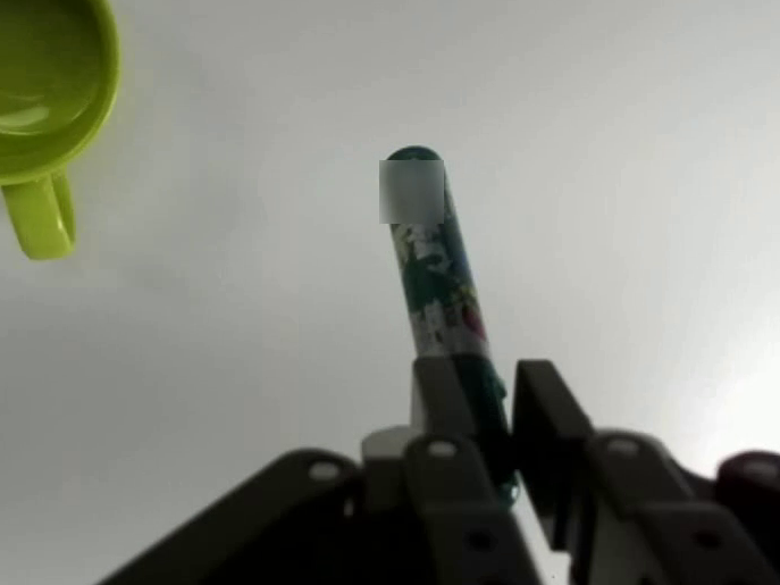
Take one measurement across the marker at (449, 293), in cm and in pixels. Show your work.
Physical size ~ 1.6 cm
Edge pixels: (407, 305), (475, 287)
Apparent size = sqrt((475 - 407)**2 + (305 - 287)**2) = 70 px
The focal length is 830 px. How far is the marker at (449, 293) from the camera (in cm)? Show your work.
Depth = focal length * physical size / apparent size = 830 * 1.6 / 70 = 19.0 cm
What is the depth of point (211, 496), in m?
0.441
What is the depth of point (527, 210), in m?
0.433
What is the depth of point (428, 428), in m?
0.145
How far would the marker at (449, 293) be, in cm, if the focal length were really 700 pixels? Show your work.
Depth = focal length * physical size / apparent size = 700 * 1.6 / 70 = 16.0 cm
